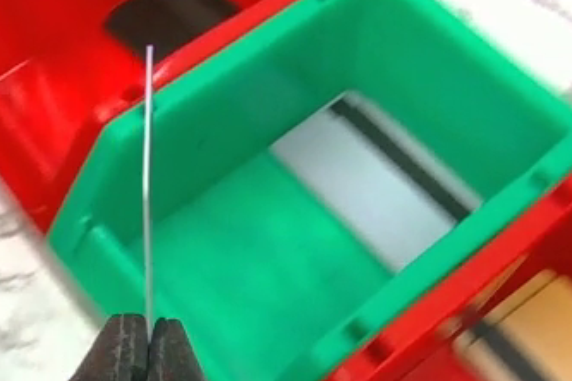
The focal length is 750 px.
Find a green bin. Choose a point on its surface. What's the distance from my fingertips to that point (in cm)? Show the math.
Where the fingertips would meet: pixel (151, 334), depth ≈ 14.9 cm
Green bin: pixel (282, 282), depth ≈ 32.8 cm
Forward = object depth − fingertip depth = 32.8 − 14.9 = 17.9 cm
Right of the fingertips ≈ 5.1 cm
Down from the fingertips ≈ 0.0 cm
Total distance = √(forward² + right² + down²) = √(17.9² + 5.1² + 0.0²) = 18.6 cm
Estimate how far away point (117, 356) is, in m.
0.118
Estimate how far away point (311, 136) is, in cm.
35.9
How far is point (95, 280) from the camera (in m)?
0.298
